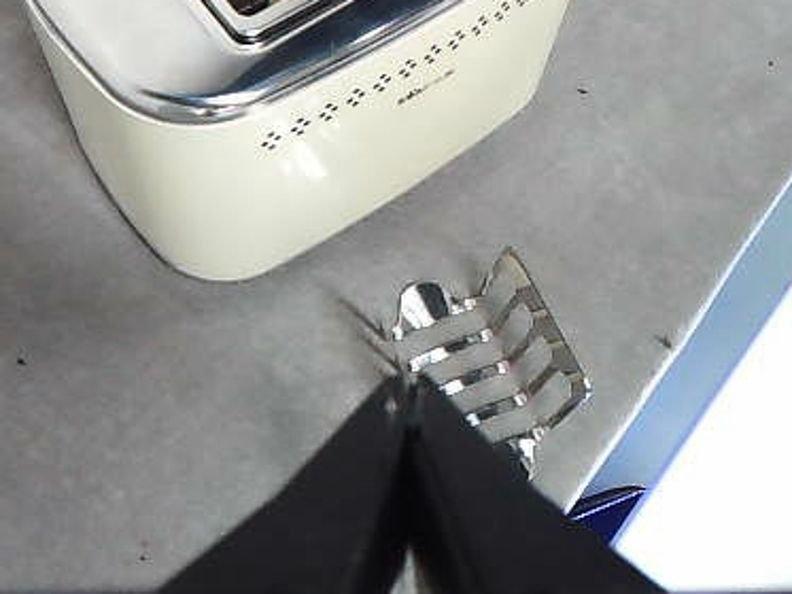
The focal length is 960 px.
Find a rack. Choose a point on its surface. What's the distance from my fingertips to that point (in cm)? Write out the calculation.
Where the fingertips would meet: pixel (406, 405), depth: about 13.3 cm
Rack: pixel (491, 359), depth: about 49.9 cm
Forward = object depth - fingertip depth = 49.9 - 13.3 = 36.6 cm
Right of the fingertips: about 4.4 cm
Down from the fingertips: about 5.0 cm
Total distance = sqrt(forward^2 + right^2 + down^2) = sqrt(36.6^2 + 4.4^2 + 5.0^2) = 37.2 cm
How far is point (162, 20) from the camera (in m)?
0.36
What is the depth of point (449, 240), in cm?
53.2
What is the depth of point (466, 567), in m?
0.08
